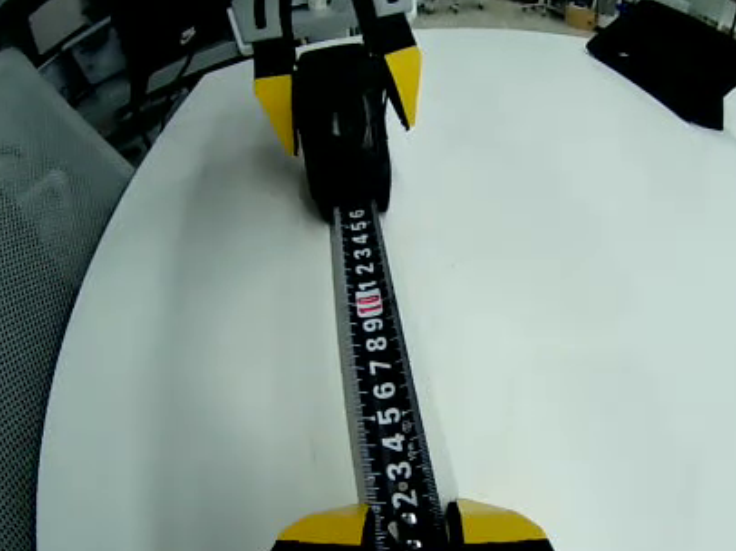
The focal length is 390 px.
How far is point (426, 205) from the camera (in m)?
0.211
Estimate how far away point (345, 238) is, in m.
0.186
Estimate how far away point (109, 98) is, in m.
0.777
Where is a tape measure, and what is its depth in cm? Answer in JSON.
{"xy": [399, 492], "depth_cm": 12.0}
